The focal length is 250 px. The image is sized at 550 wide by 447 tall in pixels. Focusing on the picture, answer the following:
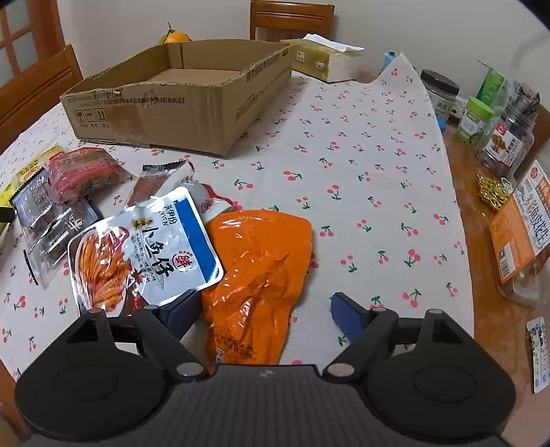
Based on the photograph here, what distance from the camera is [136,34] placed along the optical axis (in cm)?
107.3

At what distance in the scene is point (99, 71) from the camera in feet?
4.388

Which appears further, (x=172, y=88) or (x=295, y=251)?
(x=172, y=88)

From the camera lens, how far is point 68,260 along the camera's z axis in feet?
0.517

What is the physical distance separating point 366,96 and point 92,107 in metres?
0.405

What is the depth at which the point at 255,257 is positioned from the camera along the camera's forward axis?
147mm

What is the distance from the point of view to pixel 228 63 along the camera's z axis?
374mm

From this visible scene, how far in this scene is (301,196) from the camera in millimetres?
214

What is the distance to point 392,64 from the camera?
327 millimetres

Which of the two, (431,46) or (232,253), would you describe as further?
(431,46)

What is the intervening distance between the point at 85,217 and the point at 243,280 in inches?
6.12

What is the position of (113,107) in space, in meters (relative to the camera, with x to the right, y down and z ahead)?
(-0.167, -0.141, 0.217)

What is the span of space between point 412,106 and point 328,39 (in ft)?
3.170

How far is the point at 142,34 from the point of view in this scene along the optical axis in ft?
3.511

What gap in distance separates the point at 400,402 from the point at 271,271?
10.8 centimetres

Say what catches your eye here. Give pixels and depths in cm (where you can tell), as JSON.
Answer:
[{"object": "orange-labelled container", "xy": [523, 234]}, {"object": "open cardboard box", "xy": [193, 100], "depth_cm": 19.4}, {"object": "white-and-blue fish-snack pouch", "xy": [148, 254], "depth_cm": 15.6}, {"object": "crumpled orange bag", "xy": [261, 275], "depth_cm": 14.3}, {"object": "tissue pack", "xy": [327, 58], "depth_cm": 34.6}]

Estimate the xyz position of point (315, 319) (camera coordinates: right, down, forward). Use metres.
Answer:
(0.031, 0.052, 0.153)

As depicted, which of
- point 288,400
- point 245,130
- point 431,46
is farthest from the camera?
point 431,46
